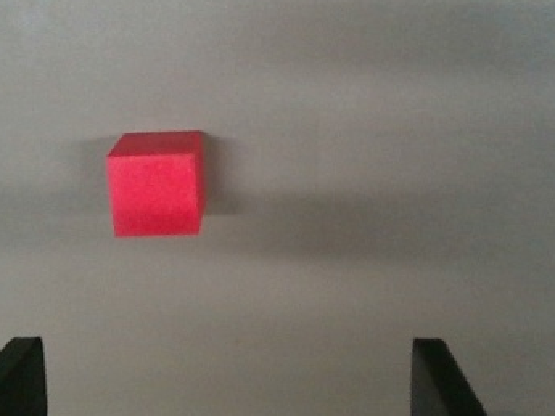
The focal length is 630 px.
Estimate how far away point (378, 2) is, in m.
0.243
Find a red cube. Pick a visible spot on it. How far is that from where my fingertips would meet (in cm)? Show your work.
Where the fingertips would meet: pixel (229, 378), depth ≈ 16.4 cm
Red cube: pixel (155, 169), depth ≈ 22.0 cm
Ahead = object depth − fingertip depth = 22.0 − 16.4 = 5.6 cm
Right of the fingertips ≈ -3.0 cm
Down from the fingertips ≈ -5.3 cm
Total distance = √(ahead² + right² + down²) = √(5.6² + (-3.0)² + (-5.3)²) = 8.3 cm
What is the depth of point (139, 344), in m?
0.283
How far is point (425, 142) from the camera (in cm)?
25.9
